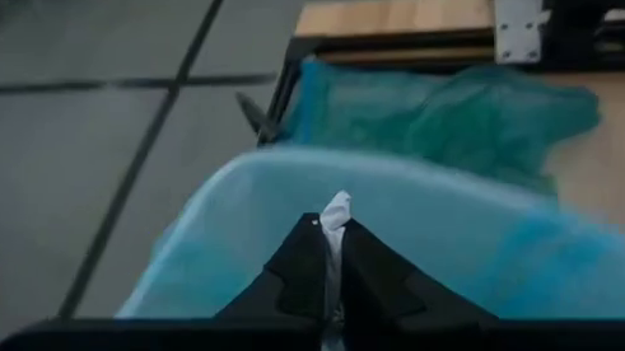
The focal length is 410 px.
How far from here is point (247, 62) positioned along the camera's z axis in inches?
79.05

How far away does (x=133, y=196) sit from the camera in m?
1.710

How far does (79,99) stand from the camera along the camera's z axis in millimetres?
2180

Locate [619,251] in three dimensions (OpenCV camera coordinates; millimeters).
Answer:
(97, 24, 135)

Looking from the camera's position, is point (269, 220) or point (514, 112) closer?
point (269, 220)

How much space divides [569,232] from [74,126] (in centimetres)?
235.2

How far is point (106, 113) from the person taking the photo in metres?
2.056

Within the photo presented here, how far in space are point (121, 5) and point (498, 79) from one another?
2816mm

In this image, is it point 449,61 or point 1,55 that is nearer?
point 449,61

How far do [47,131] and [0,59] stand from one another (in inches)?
41.56

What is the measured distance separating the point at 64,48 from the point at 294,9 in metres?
1.529

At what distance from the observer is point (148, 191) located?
1.706 meters

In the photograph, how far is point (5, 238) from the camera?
1.754 meters

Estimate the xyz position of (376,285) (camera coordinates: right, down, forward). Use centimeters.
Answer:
(1.1, 1.9, 7.1)

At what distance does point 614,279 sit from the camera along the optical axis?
0.449 feet

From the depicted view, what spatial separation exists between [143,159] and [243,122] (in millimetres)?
486

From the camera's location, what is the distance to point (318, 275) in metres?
0.073

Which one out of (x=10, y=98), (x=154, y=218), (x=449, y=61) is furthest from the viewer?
(x=10, y=98)

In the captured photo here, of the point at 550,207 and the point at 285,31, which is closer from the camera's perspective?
the point at 550,207

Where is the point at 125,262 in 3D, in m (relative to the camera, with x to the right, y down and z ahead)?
(-0.709, 0.329, 1.536)

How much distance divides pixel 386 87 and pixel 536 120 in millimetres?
178

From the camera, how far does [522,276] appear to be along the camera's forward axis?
0.534 ft

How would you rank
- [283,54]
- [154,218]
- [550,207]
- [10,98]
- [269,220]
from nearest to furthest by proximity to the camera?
[550,207] → [269,220] → [154,218] → [283,54] → [10,98]
